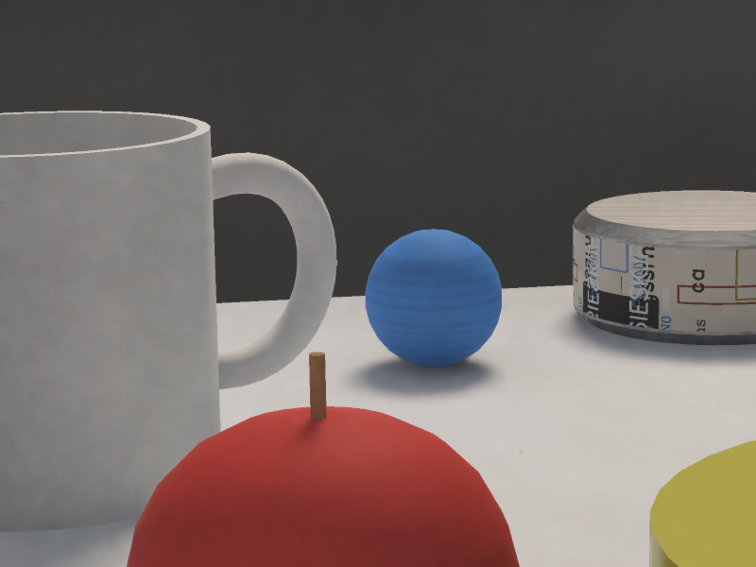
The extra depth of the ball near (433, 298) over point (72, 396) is 4.8 inches.
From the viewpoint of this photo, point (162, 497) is 11.6 inches away.
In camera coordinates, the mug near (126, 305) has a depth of 16.7 inches.
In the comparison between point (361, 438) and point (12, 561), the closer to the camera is point (361, 438).
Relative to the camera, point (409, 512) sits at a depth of 11.1 inches.
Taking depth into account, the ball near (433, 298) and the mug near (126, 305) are 5.4 inches apart.
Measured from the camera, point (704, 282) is 22.7 inches away.
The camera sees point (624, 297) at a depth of 23.2 inches.
